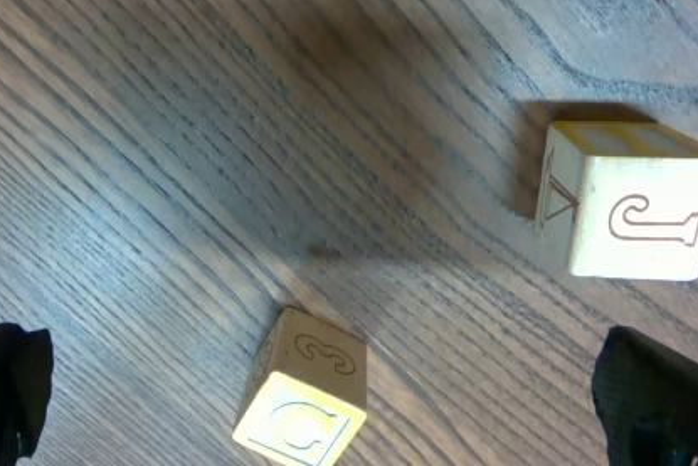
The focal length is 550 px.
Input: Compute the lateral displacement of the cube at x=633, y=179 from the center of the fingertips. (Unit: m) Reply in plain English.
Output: I need to move sideways to line up with the cube at x=633, y=179, and the move is 0.08 metres to the right.
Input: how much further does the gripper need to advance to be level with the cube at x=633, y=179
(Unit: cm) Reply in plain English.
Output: The approach-axis offset between the TCP and the cube at x=633, y=179 is 4 centimetres.
